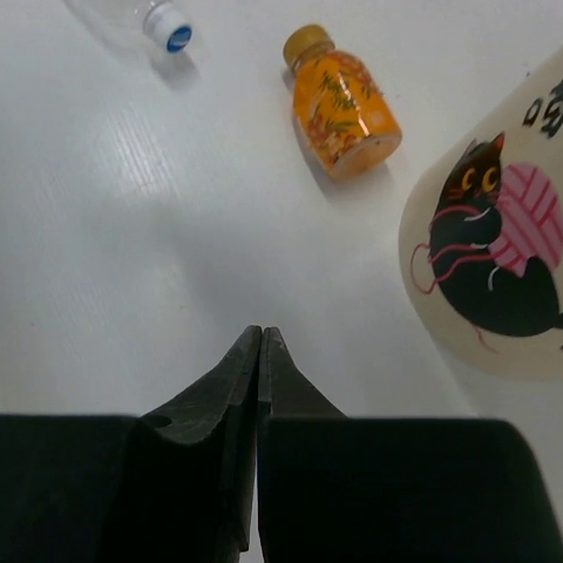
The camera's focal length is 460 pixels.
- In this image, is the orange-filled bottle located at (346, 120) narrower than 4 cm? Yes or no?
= No.
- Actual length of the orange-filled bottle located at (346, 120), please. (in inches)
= 4.8
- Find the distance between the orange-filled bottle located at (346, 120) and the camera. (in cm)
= 33.1
